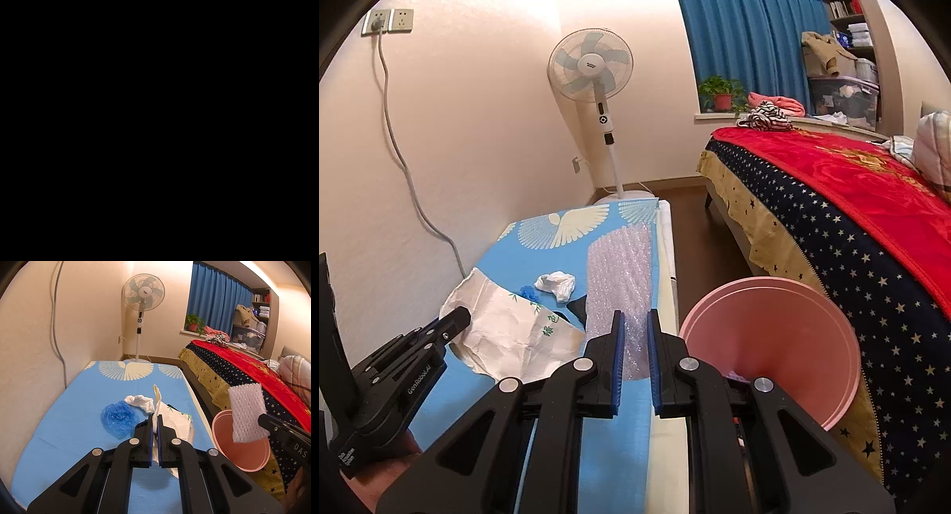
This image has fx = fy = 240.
Measured from the camera, the bubble wrap @ (621, 277) is 5.4 inches away.
The distance from the camera to the bin @ (773, 317) comes out to 13.6 inches.
Of the surface at (669, 71) and the surface at (737, 193), the one with the larger depth is the surface at (669, 71).
Looking at the surface at (737, 200) and the surface at (646, 113), the camera sits closer to the surface at (737, 200).
The surface at (838, 280) lies at roughly 9.8 inches from the camera.
The bubble wrap @ (621, 277) and the bin @ (773, 317) are 12.9 inches apart.
Seen from the camera, the surface at (707, 212) lies at a depth of 51.5 inches.
Taking depth into account, the surface at (663, 338) and the surface at (707, 212) are 51.6 inches apart.
